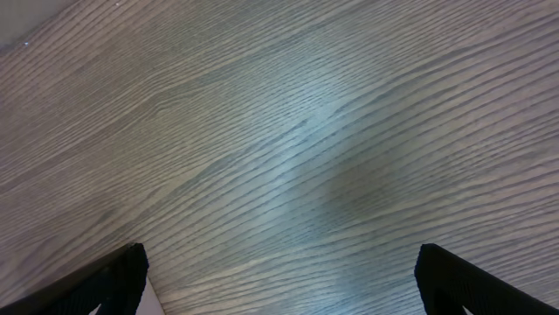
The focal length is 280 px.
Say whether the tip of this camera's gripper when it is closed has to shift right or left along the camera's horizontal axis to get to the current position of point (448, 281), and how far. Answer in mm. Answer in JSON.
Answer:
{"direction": "right", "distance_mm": 47}

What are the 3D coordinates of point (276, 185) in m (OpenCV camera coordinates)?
(-0.001, 0.031, 0.311)

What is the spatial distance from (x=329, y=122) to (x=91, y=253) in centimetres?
33.9

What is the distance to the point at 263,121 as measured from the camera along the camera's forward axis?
1.021 ft

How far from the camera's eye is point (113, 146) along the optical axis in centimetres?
34.7

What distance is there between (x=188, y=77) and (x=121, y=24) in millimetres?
110

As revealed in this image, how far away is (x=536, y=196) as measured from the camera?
265 mm

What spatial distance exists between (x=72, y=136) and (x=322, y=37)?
331 millimetres

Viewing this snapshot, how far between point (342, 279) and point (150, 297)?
23.2 cm

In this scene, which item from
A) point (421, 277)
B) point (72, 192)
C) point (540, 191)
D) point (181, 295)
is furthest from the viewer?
point (72, 192)

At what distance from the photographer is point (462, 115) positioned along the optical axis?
0.27 metres

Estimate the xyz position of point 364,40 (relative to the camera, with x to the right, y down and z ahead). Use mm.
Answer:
(90, -118, 288)

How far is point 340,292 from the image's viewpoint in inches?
11.92

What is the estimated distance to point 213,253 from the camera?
0.33 metres

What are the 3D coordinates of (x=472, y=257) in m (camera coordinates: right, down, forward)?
(0.193, 0.100, 0.277)

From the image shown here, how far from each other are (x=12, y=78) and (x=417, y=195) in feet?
1.70

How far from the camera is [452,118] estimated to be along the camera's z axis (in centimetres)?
27.6

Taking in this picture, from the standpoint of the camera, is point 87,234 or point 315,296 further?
point 87,234

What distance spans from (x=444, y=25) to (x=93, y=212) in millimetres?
450

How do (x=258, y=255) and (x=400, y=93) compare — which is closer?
(x=400, y=93)

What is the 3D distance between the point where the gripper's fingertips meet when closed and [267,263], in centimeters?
23.8

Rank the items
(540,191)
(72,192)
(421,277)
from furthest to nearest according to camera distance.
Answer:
(72,192) > (540,191) > (421,277)

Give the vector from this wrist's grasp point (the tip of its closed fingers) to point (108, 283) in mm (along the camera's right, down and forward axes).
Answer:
(-46, 0, -18)

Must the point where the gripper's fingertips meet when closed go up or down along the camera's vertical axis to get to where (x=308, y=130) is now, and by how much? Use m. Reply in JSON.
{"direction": "up", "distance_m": 0.062}

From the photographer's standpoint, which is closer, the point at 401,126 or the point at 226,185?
the point at 401,126

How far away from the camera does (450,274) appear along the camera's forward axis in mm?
76

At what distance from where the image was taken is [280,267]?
31.4 centimetres
